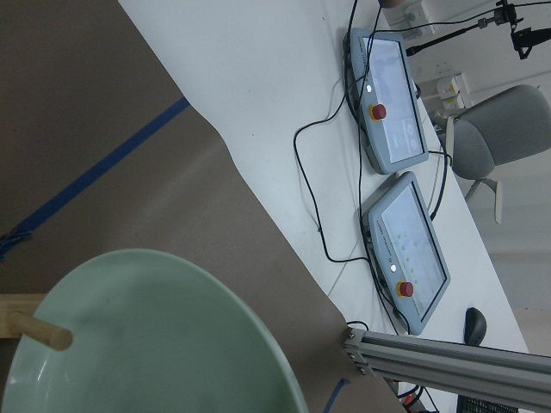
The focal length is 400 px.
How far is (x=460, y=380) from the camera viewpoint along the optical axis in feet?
1.44

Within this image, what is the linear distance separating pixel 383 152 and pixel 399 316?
335mm

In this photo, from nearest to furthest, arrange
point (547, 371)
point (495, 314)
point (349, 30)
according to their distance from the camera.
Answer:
point (547, 371) → point (349, 30) → point (495, 314)

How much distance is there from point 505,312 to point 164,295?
139.0cm

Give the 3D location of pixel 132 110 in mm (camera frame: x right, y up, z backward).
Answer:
(-130, 89, -363)

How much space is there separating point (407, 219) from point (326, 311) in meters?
0.41

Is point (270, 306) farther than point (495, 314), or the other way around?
point (495, 314)

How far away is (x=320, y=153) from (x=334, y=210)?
0.11 metres

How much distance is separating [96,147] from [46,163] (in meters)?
0.04

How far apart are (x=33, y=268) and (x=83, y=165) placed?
90 mm

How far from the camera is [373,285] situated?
789mm

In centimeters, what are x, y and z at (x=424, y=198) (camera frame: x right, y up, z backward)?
(36.2, 2.6, -97.4)

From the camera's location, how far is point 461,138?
5.191 ft

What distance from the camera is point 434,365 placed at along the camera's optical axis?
1.463 feet

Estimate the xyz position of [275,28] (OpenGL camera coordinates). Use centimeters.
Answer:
(-0.1, 29.7, -66.1)

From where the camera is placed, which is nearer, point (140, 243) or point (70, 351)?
point (70, 351)

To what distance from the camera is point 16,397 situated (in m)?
0.21

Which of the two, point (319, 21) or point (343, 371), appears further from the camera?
point (319, 21)

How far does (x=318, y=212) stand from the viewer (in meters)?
0.69

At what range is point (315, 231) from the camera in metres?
0.69

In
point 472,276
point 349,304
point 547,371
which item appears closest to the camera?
point 547,371

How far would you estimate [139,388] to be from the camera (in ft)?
0.68

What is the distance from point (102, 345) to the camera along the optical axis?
8.45 inches
